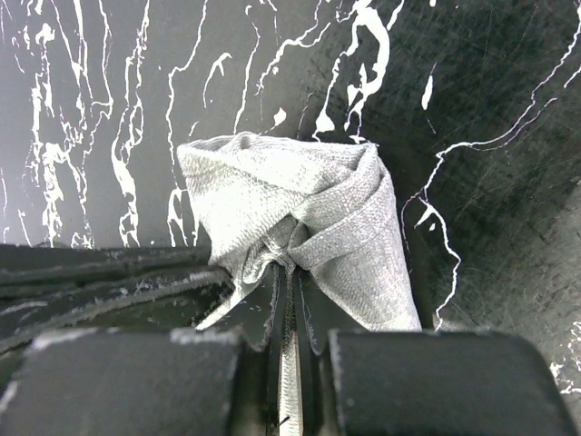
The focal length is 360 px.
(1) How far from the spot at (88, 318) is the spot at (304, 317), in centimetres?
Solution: 4.9 centimetres
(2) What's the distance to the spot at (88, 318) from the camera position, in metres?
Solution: 0.078 metres
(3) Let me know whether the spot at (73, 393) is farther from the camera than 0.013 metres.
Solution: yes
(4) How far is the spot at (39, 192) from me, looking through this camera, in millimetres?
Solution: 283 millimetres
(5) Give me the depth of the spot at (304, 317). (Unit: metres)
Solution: 0.088 metres
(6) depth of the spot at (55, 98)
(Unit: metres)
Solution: 0.235 metres
